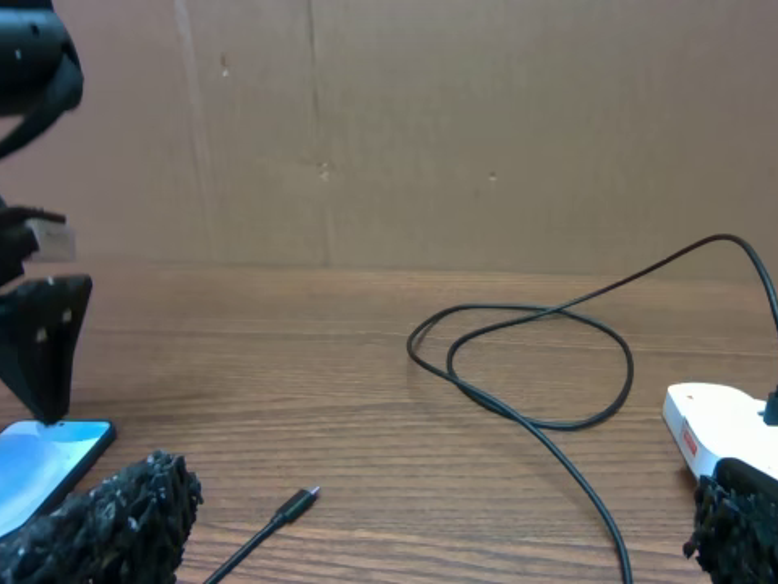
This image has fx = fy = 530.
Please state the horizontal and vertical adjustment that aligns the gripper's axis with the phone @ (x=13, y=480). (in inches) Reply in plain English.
To line the gripper up with the phone @ (x=13, y=480) in its own frame, it should move 10.7 inches left and 6.6 inches down.
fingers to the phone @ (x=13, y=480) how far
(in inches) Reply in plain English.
From the fingertips, the distance to the phone @ (x=13, y=480) comes to 14.3 inches.
